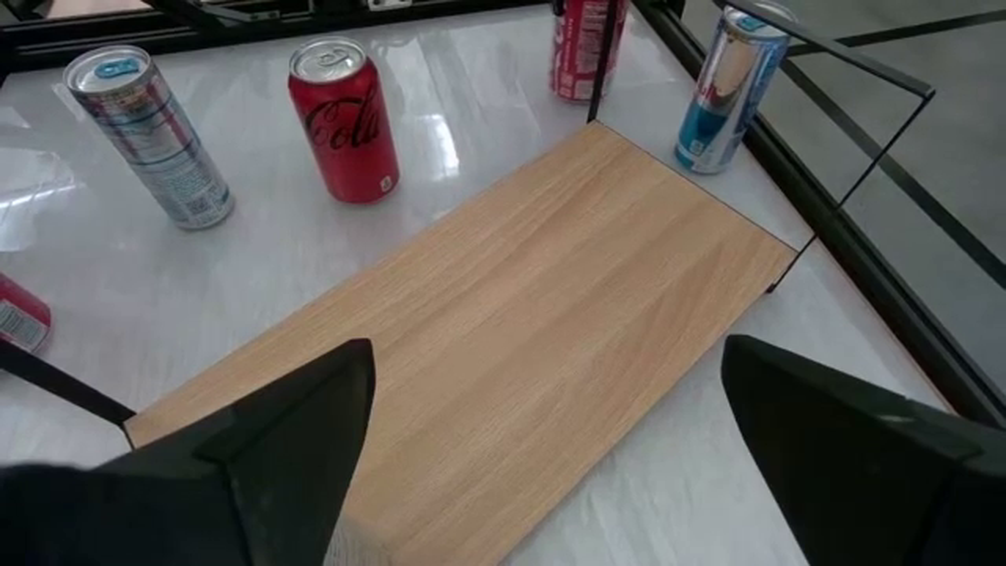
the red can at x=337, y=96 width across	2.4 inches
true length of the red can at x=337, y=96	5.0 inches
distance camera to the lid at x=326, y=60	14.1 inches
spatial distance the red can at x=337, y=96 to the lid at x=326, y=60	1.1 inches
